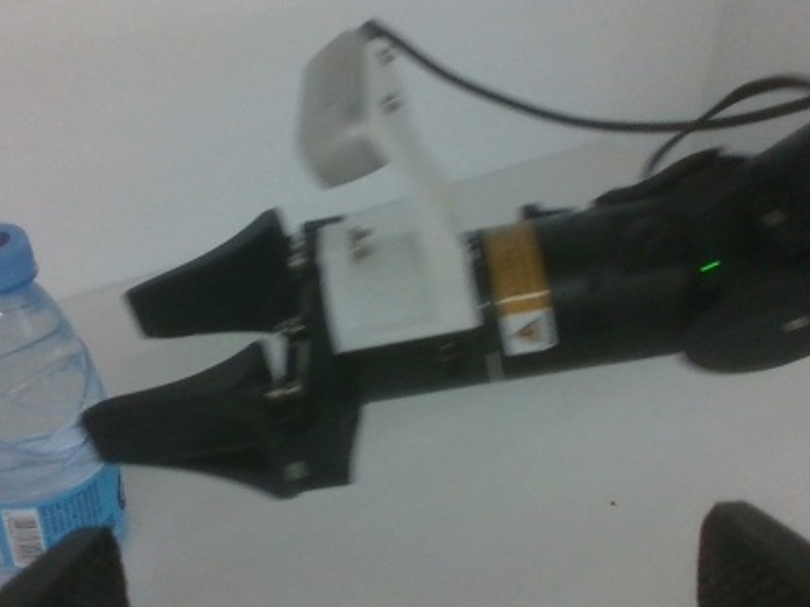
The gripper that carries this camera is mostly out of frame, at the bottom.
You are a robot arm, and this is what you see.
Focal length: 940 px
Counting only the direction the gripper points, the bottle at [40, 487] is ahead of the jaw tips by 0.232 m.
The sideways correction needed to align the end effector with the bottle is 0.144 m left.
